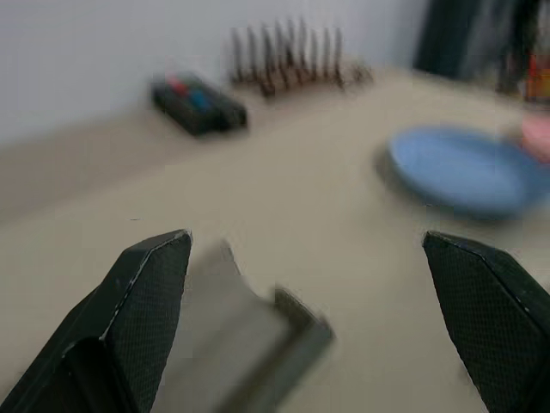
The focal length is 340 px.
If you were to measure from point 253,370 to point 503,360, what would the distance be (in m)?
0.178

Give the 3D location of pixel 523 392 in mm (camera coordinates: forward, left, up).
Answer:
(63, -46, -35)

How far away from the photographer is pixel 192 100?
0.520 meters

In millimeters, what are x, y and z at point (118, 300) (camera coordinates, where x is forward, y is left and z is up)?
(63, 30, -17)

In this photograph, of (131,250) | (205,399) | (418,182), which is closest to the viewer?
(131,250)

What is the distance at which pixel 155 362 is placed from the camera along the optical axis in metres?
0.075

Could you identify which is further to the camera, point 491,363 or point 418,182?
point 418,182

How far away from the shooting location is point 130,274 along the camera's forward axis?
2.75 inches

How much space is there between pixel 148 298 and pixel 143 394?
0.063 ft

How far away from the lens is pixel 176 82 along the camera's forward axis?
1.899 ft

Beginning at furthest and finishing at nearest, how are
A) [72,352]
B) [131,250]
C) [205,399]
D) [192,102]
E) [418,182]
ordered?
[192,102]
[418,182]
[205,399]
[131,250]
[72,352]

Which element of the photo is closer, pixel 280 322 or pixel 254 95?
pixel 280 322

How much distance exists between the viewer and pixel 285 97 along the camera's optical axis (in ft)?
2.080

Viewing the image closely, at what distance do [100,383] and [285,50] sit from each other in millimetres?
803

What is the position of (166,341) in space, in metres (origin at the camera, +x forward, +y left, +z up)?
(0.082, 0.027, -0.032)

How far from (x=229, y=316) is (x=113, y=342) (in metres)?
0.203

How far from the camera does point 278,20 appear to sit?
0.717 metres

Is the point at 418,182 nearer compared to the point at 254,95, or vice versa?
the point at 418,182

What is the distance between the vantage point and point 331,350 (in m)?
0.241

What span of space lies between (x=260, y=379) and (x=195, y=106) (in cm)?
40.7

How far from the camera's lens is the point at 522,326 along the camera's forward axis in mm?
62

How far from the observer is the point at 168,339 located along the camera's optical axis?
3.29 inches
